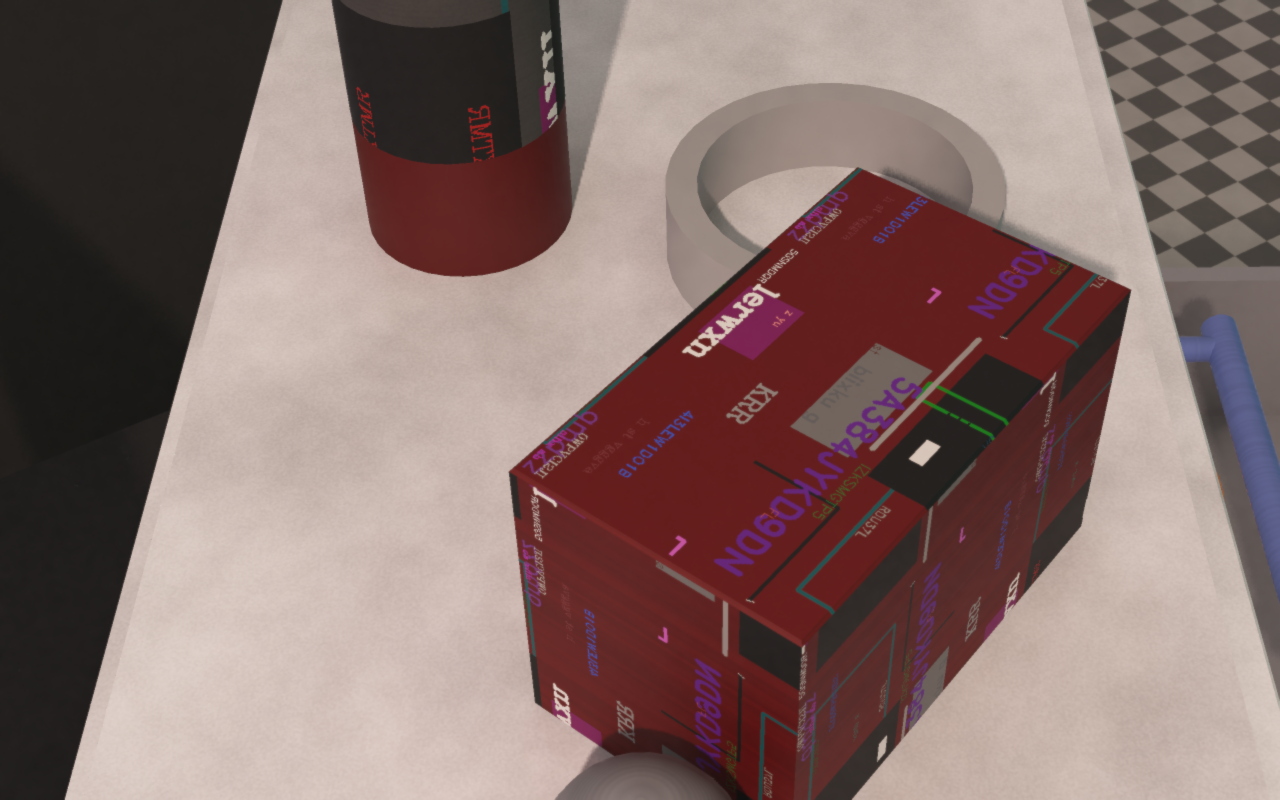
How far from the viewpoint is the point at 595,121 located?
577mm

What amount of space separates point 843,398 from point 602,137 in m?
0.216

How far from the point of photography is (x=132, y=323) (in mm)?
1163

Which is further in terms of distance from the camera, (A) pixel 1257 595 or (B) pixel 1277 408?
(B) pixel 1277 408

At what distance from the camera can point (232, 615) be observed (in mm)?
443

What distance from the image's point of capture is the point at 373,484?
1.546ft

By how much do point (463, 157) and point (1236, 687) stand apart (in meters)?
0.236

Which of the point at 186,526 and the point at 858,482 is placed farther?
the point at 186,526

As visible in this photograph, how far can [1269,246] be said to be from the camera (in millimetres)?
2387

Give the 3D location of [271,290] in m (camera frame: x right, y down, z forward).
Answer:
(-0.104, -0.031, 0.525)

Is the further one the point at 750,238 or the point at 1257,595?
the point at 1257,595

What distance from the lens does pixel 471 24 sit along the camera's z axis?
46.9 centimetres

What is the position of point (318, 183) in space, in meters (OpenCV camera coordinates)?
(-0.097, -0.065, 0.559)

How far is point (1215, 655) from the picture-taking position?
0.426m

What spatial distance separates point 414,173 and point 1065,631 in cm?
20.9

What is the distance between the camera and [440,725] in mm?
419

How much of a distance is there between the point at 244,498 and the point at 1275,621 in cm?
40.5

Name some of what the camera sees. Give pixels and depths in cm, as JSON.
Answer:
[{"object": "box", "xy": [815, 494], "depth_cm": 35.9}]
